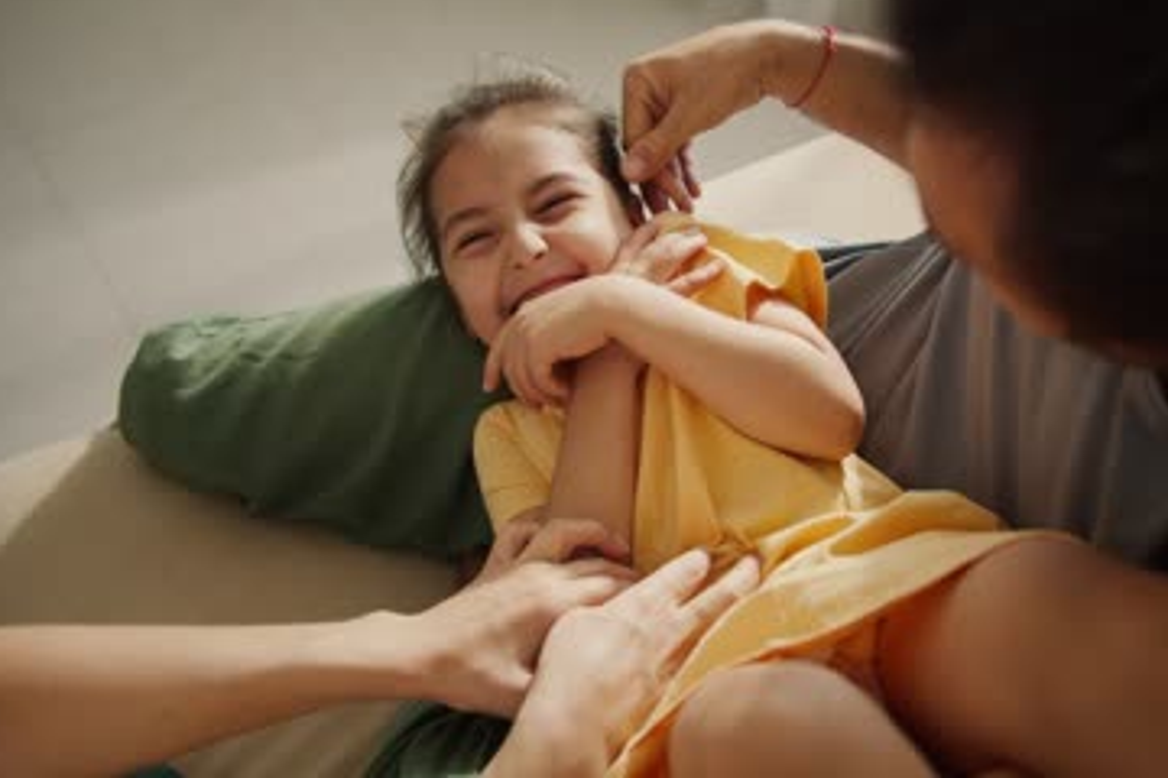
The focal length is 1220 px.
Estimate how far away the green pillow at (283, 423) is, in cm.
124.0
